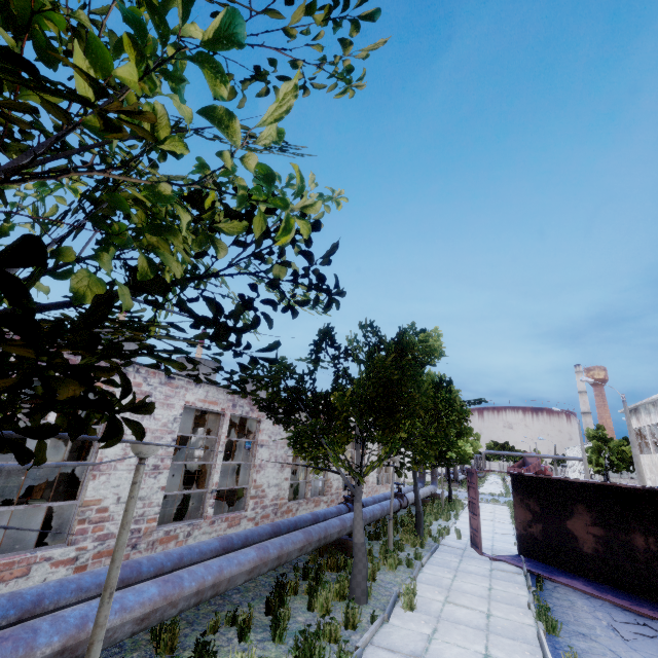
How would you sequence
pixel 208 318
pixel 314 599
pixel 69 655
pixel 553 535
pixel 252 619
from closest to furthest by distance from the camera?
pixel 208 318 < pixel 69 655 < pixel 252 619 < pixel 314 599 < pixel 553 535

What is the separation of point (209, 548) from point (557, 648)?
24.5 ft

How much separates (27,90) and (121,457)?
28.1 ft

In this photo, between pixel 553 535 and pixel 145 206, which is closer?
pixel 145 206

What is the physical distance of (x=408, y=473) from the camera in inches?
1737

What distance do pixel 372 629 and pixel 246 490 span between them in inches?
256

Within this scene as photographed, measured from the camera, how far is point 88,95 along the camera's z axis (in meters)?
1.19

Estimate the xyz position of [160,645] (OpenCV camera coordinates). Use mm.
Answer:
(-2814, 5293, 5508)

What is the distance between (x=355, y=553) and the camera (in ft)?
27.3

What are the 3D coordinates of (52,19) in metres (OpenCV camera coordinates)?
(-0.89, -0.99, 1.06)

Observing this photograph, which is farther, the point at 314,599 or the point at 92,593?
the point at 314,599

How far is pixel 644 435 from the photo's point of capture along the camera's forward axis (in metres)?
35.1

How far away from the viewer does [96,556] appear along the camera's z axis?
23.4 feet

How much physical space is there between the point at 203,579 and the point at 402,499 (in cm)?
1406

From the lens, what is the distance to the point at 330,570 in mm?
9742

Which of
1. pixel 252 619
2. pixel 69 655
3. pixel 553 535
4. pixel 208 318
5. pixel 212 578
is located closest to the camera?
pixel 208 318

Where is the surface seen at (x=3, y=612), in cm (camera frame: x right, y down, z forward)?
(-407, 354, 412)

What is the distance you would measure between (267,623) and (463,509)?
67.4ft

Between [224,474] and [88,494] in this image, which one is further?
[224,474]

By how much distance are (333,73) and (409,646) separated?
885 centimetres

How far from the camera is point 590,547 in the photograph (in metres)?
10.9

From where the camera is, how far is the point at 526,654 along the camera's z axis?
20.9 ft

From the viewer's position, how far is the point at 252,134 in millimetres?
1922
